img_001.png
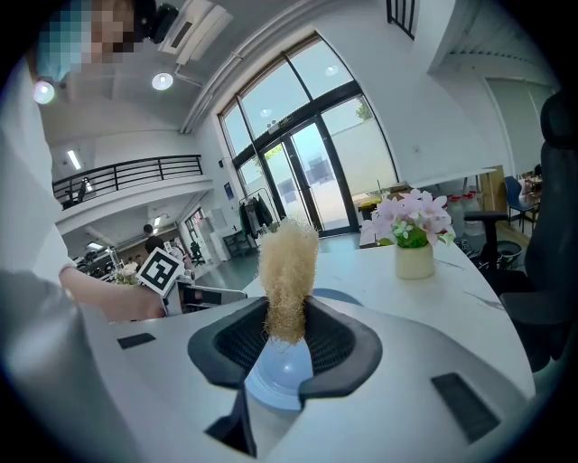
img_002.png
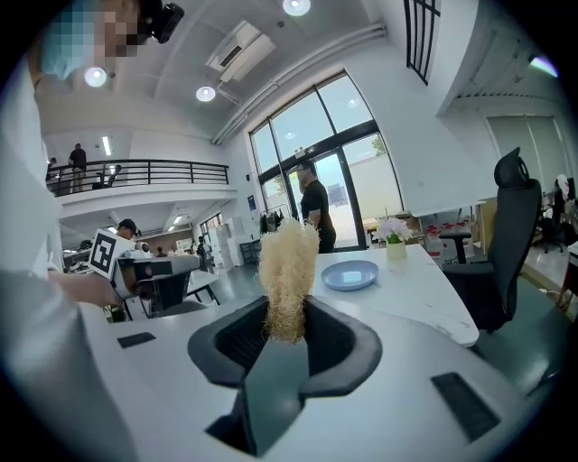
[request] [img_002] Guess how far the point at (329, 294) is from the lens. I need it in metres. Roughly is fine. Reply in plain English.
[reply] Seen from the camera, the point at (329, 294) lies at a depth of 0.5 m.
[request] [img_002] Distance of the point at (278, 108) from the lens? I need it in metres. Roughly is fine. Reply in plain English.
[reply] Seen from the camera, the point at (278, 108) lies at a depth of 3.3 m.
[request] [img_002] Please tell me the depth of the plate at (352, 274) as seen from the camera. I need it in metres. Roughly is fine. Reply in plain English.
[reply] The camera sees the plate at (352, 274) at a depth of 0.6 m.
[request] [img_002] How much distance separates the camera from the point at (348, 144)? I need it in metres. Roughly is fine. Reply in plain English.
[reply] The distance from the camera to the point at (348, 144) is 2.6 m.
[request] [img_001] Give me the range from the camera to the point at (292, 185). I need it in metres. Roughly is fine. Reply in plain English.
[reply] The camera sees the point at (292, 185) at a depth of 3.0 m.
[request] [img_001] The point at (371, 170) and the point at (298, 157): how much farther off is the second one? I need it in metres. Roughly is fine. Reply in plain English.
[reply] Subtracting the depth of the point at (371, 170) from that of the point at (298, 157) gives 0.6 m.
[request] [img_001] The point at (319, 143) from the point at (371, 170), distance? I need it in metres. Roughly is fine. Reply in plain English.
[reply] In the real scene, the point at (319, 143) and the point at (371, 170) are separated by 1.1 m, point to point.
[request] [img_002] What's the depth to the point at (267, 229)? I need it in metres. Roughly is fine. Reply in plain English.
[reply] The point at (267, 229) is at a depth of 3.7 m.
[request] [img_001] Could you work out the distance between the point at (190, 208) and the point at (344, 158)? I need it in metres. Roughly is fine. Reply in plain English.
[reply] The direct distance between the point at (190, 208) and the point at (344, 158) works out to 5.7 m.
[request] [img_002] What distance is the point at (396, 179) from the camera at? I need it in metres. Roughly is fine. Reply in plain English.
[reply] The z-distance from the camera to the point at (396, 179) is 2.2 m.
